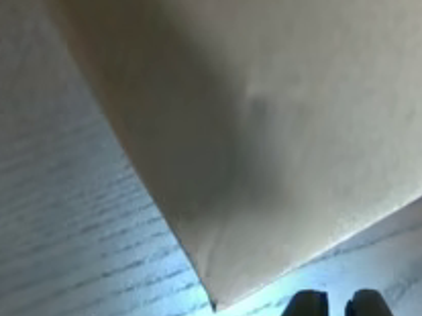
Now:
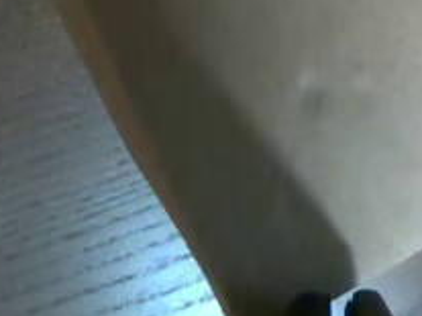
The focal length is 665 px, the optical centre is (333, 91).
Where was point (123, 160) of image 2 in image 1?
[126, 164]
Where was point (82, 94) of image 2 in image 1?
[93, 110]
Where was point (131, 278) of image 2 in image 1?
[140, 263]
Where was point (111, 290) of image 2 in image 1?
[123, 274]
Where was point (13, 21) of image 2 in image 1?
[34, 52]
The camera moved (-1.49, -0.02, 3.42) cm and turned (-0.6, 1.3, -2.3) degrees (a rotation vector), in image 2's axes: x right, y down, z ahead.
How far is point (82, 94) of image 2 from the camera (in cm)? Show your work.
In image 1: (93, 110)
Lens distortion: small
Without the rotation = (93, 110) rotated by (0.6, -1.3, 2.3) degrees = (75, 93)
Parallax in x = 75 - 82 = -7 px, too small to triangulate
Estimated depth ~ 17.8 cm
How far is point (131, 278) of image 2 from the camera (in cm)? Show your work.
In image 1: (140, 263)
Lens distortion: small
Without the rotation = (140, 263) rotated by (0.6, -1.3, 2.3) degrees = (117, 249)
Parallax in y = 249 - 278 = -29 px
Pixels from centre = 249 - 91 = 158 px
Depth = (focal length * move down - pixels from centre * move ahead) / parallax = (665 * (-0.02) - 158 * 3.42) / (-29) = (-13.3 - 540.36) / (-29) = -553.66 / (-29) = 19.1 cm
